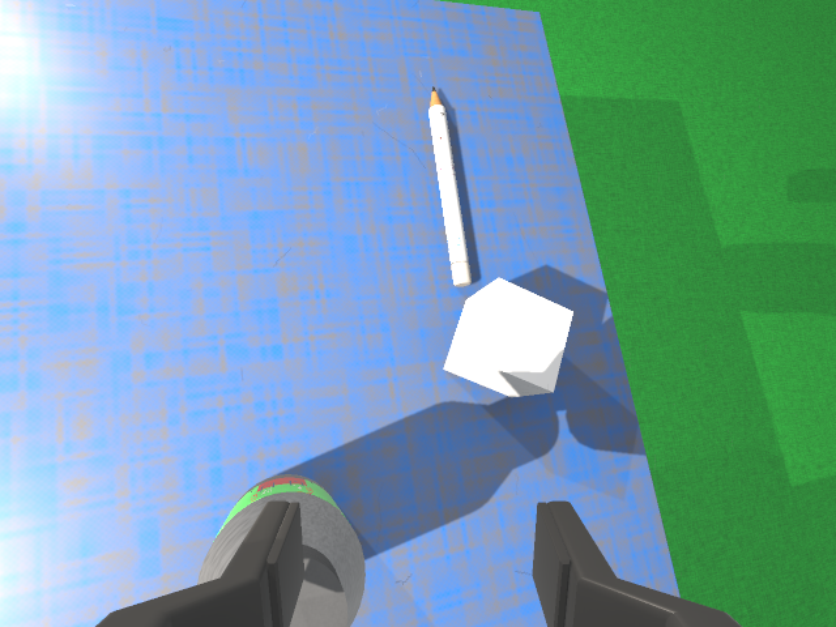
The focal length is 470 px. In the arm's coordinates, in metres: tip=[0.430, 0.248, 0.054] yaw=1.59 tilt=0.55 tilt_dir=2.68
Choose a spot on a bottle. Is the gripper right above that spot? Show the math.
Bottle: pixel (318, 545)
Spot straight below the gripper: (348, 481)
Offset right in the picture ≈ -0.020 m
Offset up in the picture ≈ -0.008 m
Picture right, in the arm's axes = (cos(yaw), sin(yaw)) = (cos(1.59), sin(1.59)) = (-0.019, 1.000)
Picture up, in the arm's axes = (-sin(yaw), cos(yaw)) = (-1.000, -0.019)
Move = offset right × picture right + offset up × picture up = -0.020 × (-0.019, 1.000) + (-0.008) × (-1.000, -0.019) = (0.008, -0.020) m
Target = tip + move = (0.430, 0.248) + (0.008, -0.020) = (0.438, 0.228) m
Distance to move = √(0.008² + (-0.020)²) = 0.022 m
Lined up (within 0.02 m)? 0.022 ≥ 0.02, so no
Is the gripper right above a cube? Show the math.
Cube: pixel (510, 340)
Spot straight below the gripper: (348, 481)
Offset right in the picture ≈ 0.067 m
Offset up in the picture ≈ 0.064 m
Picture right, in the arm's axes = (cos(yaw), sin(yaw)) = (cos(1.59), sin(1.59)) = (-0.019, 1.000)
Picture up, in the arm's axes = (-sin(yaw), cos(yaw)) = (-1.000, -0.019)
Move = offset right × picture right + offset up × picture up = 0.067 × (-0.019, 1.000) + 0.064 × (-1.000, -0.019) = (-0.065, 0.066) m
Target = tip + move = (0.430, 0.248) + (-0.065, 0.066) = (0.365, 0.314) m
Distance to move = √((-0.065)² + 0.066²) = 0.093 m
Lined up (within 0.02 m)? 0.093 ≥ 0.02, so no
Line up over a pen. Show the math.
Pen: pixel (448, 192)
Spot straight below the gripper: (348, 481)
Offset right in the picture ≈ 0.050 m
Offset up in the picture ≈ 0.153 m
Picture right, in the arm's axes = (cos(yaw), sin(yaw)) = (cos(1.59), sin(1.59)) = (-0.019, 1.000)
Picture up, in the arm's axes = (-sin(yaw), cos(yaw)) = (-1.000, -0.019)
Move = offset right × picture right + offset up × picture up = 0.050 × (-0.019, 1.000) + 0.153 × (-1.000, -0.019) = (-0.154, 0.047) m
Target = tip + move = (0.430, 0.248) + (-0.154, 0.047) = (0.276, 0.295) m
Distance to move = √((-0.154)² + 0.047²) = 0.161 m
Lined up to begin with (within 0.02 m)? 0.161 ≥ 0.02, so no
